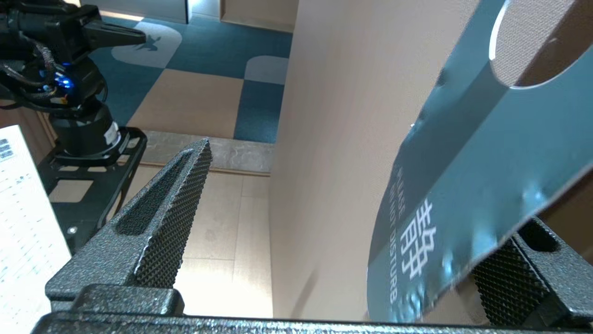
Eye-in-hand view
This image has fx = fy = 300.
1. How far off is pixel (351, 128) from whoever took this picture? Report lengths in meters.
0.345 m
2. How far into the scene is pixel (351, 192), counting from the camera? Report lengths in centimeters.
33.3 cm
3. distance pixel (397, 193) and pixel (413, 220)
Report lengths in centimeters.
2.3 cm
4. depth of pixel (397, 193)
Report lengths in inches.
6.1 in
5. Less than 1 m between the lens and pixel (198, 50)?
no
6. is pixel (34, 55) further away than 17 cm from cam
yes
